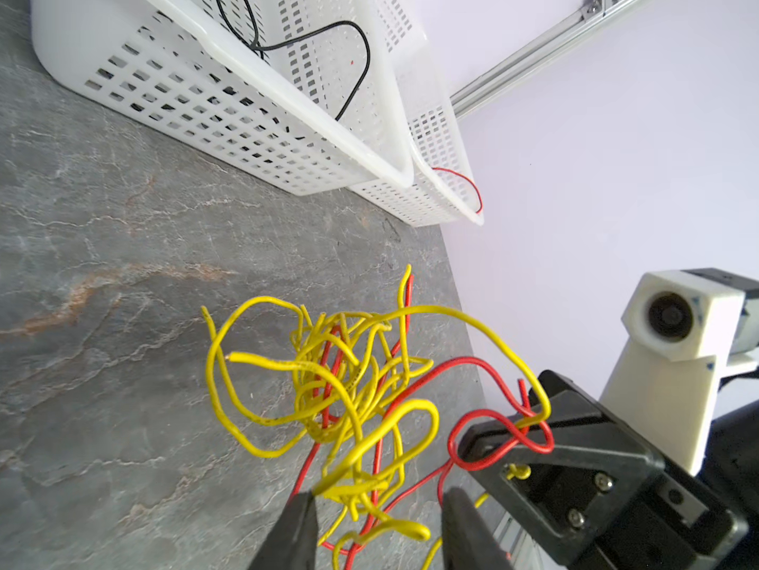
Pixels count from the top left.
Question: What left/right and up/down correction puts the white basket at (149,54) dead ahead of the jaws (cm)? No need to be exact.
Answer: left by 10 cm / up by 11 cm

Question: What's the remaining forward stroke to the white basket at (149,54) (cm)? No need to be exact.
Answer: 14 cm

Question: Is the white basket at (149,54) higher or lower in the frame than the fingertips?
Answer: higher

